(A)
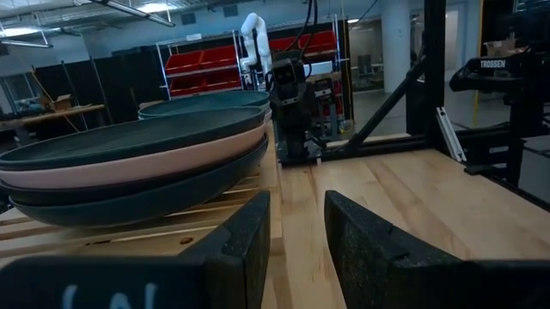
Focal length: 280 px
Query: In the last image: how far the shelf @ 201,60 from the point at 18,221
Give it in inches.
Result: 180.1
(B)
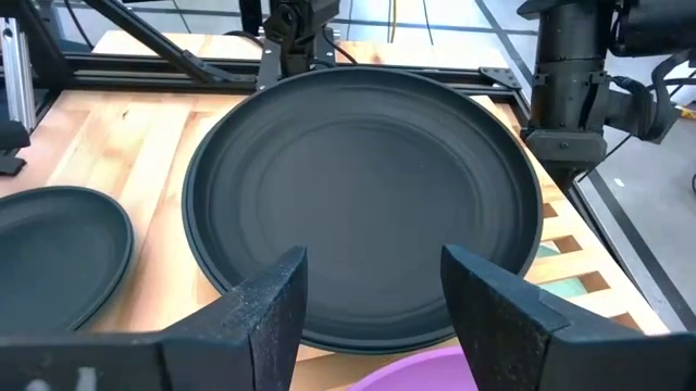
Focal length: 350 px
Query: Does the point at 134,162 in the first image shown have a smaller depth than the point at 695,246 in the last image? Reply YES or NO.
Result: YES
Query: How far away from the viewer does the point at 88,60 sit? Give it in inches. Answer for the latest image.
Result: 21.9
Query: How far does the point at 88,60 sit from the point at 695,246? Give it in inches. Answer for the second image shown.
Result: 85.8
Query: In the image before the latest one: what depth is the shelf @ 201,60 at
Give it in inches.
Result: 173.3
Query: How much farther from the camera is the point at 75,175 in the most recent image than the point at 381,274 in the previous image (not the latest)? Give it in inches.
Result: 14.8
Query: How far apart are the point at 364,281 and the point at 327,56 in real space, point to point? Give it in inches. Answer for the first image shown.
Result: 155.2
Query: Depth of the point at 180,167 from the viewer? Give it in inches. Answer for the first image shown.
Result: 6.4
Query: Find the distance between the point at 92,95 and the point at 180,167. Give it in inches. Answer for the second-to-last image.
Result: 197.0
